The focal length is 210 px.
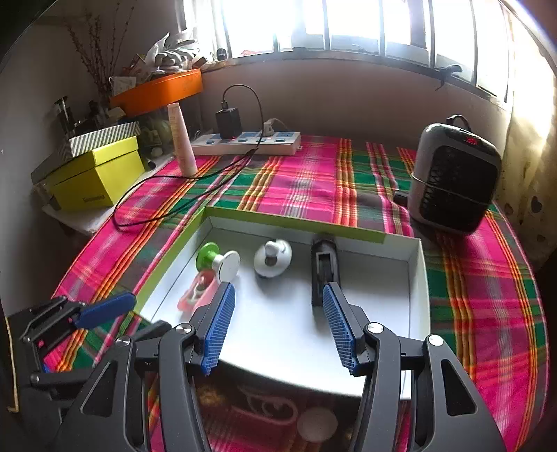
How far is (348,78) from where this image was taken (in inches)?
15.86

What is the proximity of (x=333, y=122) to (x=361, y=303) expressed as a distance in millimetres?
477

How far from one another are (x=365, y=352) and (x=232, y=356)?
12.4 centimetres

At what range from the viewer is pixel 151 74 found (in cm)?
34.3

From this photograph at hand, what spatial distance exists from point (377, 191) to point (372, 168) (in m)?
0.074

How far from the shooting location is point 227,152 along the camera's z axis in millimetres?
429

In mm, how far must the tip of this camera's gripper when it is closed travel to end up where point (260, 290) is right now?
72

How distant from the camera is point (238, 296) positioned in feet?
0.637

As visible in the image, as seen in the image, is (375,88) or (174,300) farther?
(375,88)

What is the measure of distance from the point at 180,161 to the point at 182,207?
118mm

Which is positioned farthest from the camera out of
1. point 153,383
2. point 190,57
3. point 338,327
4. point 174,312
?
point 190,57

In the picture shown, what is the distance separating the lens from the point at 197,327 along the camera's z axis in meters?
0.079

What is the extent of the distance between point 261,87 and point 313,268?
1.719 feet

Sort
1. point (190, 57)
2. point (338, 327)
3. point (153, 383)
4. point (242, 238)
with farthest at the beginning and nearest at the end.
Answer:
point (190, 57) > point (242, 238) > point (153, 383) > point (338, 327)

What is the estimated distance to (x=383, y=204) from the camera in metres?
0.266

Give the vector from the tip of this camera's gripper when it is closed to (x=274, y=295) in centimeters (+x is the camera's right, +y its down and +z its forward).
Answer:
(-0.3, 2.1, 6.2)

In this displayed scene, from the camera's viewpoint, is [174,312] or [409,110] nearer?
[174,312]

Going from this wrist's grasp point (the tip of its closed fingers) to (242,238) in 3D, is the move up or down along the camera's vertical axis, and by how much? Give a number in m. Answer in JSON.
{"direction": "up", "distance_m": 0.030}

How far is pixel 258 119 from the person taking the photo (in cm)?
54.6

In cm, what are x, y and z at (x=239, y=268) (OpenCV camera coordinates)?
(-3.8, 3.6, 21.7)

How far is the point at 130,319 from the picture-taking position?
7.02 inches

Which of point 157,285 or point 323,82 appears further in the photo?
point 323,82

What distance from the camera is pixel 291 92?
0.472 m

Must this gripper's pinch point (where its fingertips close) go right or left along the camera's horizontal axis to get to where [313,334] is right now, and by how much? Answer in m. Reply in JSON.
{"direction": "right", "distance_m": 0.029}

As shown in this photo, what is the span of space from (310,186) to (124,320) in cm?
30.1

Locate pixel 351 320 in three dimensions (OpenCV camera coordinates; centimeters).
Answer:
(3.2, 3.7, 8.1)

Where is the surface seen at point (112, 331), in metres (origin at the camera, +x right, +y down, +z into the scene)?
(-0.182, 0.109, 0.167)
